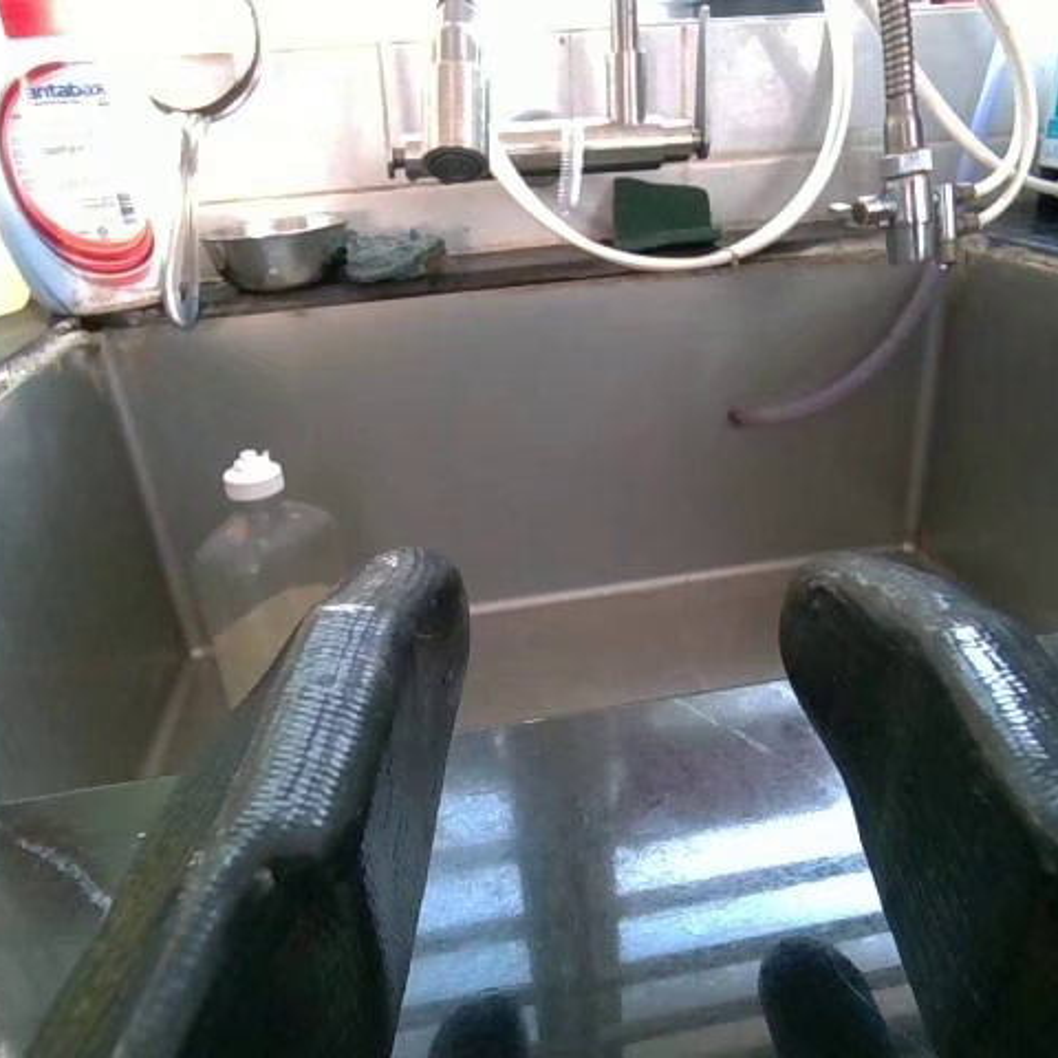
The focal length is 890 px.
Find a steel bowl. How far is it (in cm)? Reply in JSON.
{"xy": [263, 254], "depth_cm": 49.0}
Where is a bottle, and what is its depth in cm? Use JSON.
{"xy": [272, 563], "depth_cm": 45.8}
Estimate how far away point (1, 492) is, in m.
0.367
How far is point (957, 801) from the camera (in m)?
0.066
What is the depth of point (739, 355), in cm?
55.8
